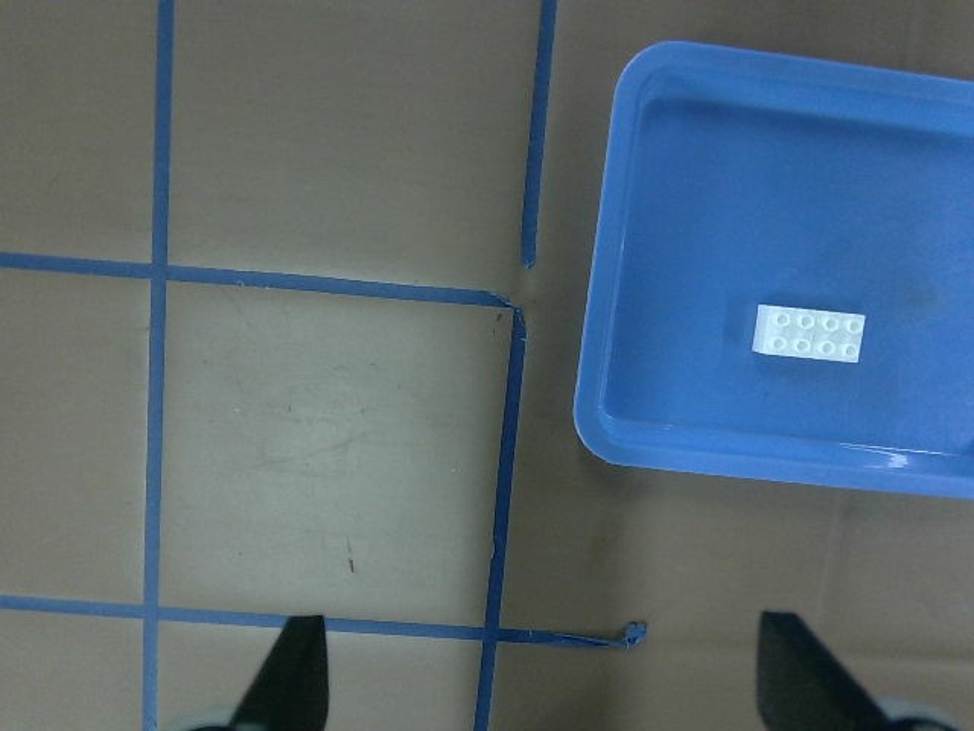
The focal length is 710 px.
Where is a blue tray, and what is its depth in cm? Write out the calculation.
Pixel: (772, 178)
Edge pixels: (771, 479), (812, 61)
Size in the image = √((812 - 771)² + (479 - 61)²) = 420 px
True size ≈ 26.5 cm
Depth = focal length · true size / size in the image = 710 · 26.5 / 420 = 44.8 cm
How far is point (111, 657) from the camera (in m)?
0.506
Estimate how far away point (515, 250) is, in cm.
47.4
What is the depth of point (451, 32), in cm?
45.4
